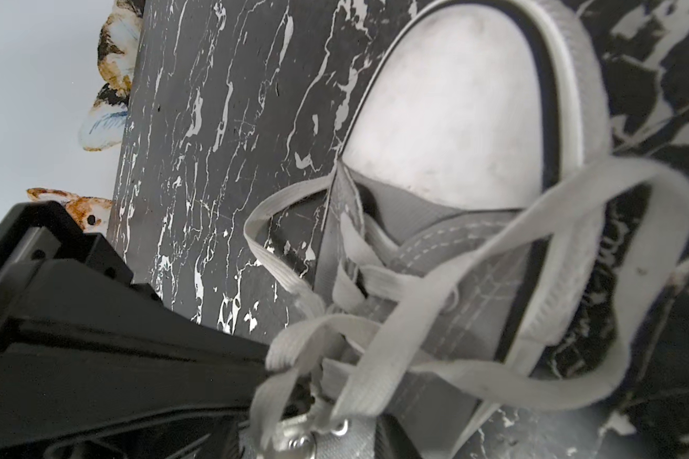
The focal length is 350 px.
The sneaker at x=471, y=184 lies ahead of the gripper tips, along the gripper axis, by 24 mm.
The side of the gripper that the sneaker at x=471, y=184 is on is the right.
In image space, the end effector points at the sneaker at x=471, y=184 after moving up.
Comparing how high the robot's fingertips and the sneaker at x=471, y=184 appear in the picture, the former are lower.
